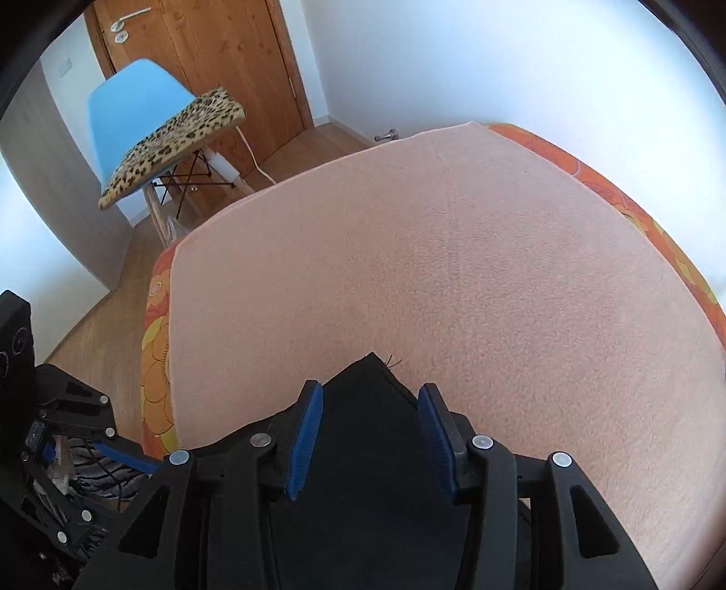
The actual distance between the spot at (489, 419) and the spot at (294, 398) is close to 12 cm.
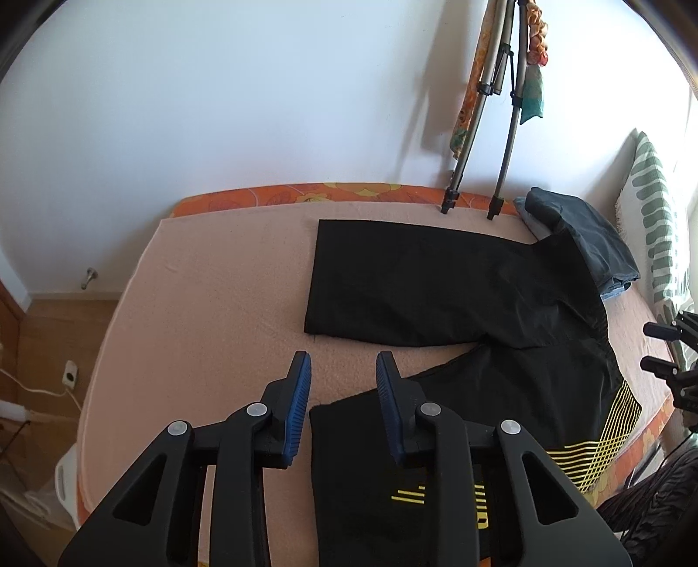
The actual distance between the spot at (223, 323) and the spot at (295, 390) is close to 24 cm.
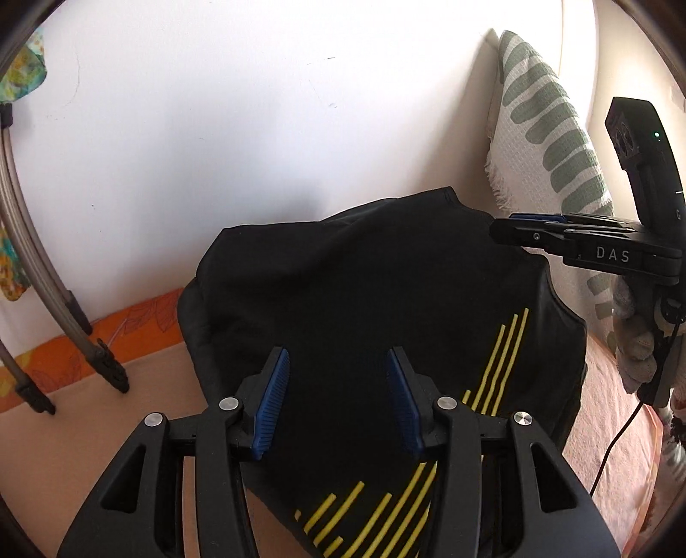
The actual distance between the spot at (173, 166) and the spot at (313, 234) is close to 15 cm.
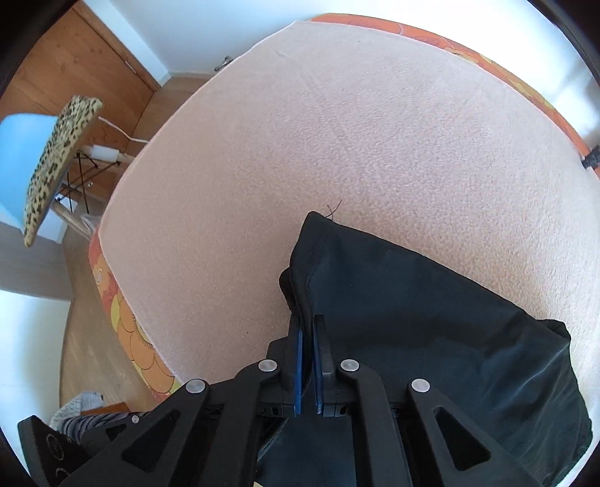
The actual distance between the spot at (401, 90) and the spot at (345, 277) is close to 20 cm.
